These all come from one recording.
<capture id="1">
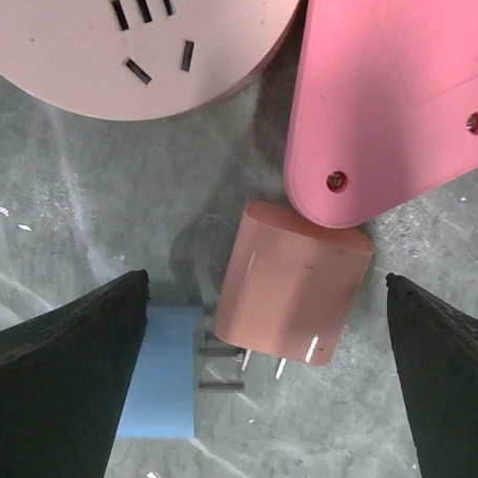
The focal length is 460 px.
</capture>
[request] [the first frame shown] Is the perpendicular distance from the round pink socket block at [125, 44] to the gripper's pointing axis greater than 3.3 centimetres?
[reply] yes
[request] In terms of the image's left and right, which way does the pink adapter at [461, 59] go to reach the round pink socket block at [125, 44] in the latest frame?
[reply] left
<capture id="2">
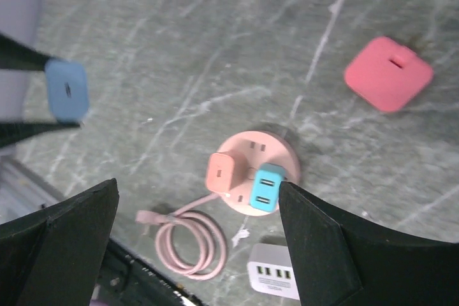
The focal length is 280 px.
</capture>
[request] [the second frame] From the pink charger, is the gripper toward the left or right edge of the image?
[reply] left
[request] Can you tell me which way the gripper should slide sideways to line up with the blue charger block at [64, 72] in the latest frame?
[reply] left
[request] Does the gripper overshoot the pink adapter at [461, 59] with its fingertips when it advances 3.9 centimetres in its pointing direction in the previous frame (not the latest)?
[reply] yes
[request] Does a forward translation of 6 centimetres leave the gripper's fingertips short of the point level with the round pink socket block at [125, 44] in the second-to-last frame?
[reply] no
